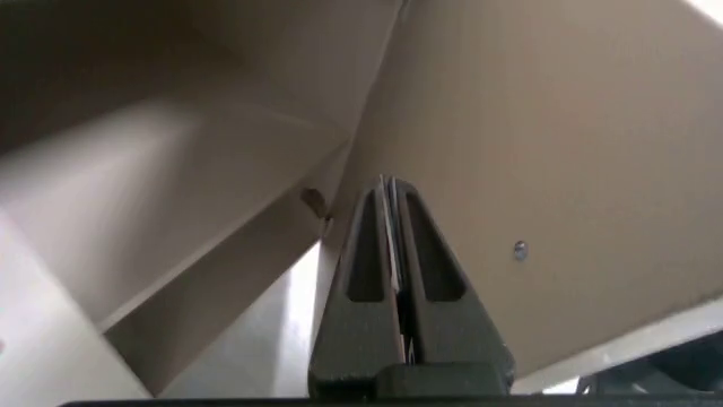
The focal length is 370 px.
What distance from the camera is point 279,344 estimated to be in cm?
67.8

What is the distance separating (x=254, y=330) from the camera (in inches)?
26.45
